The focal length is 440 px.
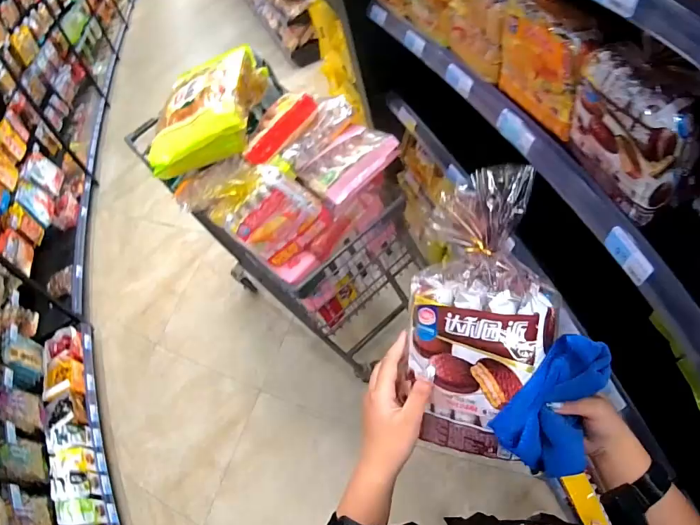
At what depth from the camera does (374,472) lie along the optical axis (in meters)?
0.380

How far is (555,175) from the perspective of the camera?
1.846 ft

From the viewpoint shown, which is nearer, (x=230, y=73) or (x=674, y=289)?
(x=674, y=289)

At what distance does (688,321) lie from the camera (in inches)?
15.47

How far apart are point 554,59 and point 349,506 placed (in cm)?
57.4

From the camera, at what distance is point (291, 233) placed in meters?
0.889

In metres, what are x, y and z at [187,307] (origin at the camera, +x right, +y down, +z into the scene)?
(-0.747, 0.200, 1.885)

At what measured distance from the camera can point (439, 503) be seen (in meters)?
1.211

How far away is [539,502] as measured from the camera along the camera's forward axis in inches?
43.84

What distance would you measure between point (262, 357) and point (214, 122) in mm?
1090

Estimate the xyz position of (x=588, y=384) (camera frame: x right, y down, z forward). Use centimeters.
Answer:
(20.6, 10.7, 32.6)

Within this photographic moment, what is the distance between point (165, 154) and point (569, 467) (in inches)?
34.01

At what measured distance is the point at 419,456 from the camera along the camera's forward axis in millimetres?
1333

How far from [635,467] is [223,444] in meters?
1.487

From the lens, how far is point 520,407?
1.170 ft

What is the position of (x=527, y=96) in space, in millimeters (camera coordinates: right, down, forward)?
(265, -255, 585)

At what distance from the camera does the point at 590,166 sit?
0.497m

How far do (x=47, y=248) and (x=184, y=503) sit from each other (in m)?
1.712

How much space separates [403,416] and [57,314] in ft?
7.821
